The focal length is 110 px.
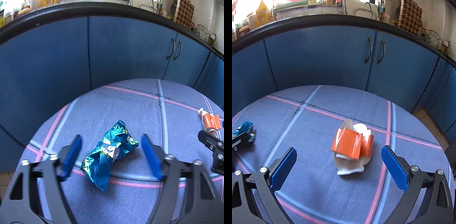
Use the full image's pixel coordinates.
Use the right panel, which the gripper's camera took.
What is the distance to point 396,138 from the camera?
15.9 centimetres

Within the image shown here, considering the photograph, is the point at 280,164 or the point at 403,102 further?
the point at 403,102

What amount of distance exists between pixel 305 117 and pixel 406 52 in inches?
21.38

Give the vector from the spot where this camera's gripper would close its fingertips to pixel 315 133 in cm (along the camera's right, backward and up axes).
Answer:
(-3.9, -3.0, 0.9)

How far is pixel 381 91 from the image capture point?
0.55 metres

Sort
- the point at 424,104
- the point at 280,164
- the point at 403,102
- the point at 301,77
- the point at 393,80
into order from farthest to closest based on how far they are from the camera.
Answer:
the point at 424,104, the point at 403,102, the point at 393,80, the point at 301,77, the point at 280,164

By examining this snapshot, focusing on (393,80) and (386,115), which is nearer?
(386,115)

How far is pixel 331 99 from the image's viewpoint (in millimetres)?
211

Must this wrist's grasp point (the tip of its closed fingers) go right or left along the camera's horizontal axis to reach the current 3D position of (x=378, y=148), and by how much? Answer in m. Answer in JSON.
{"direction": "right", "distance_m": 0.057}

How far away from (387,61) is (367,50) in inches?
5.14

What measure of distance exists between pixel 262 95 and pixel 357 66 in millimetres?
371

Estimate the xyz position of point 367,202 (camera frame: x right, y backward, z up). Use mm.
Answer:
(31, -94, -111)

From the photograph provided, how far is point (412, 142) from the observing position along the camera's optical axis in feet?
0.51

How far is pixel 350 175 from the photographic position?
0.12 m

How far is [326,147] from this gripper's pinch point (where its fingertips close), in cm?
2.7

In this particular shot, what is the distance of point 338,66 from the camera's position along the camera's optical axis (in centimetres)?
35.0

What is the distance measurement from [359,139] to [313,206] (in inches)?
4.05

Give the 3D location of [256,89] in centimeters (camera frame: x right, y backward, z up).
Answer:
(-29.8, -26.7, 8.3)

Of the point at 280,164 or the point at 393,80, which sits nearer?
the point at 280,164

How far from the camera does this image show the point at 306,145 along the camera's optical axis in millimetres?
143

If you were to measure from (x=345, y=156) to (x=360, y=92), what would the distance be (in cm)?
15.7

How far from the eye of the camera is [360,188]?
10.7 cm

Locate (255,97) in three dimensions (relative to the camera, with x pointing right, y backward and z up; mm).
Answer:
(-320, -281, 57)

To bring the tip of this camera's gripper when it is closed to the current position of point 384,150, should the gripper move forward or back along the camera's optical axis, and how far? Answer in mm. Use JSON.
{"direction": "back", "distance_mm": 23}

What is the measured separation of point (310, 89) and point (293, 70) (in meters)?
0.13

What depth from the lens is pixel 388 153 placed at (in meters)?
0.09

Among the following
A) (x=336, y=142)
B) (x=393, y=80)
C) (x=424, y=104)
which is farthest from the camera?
(x=424, y=104)
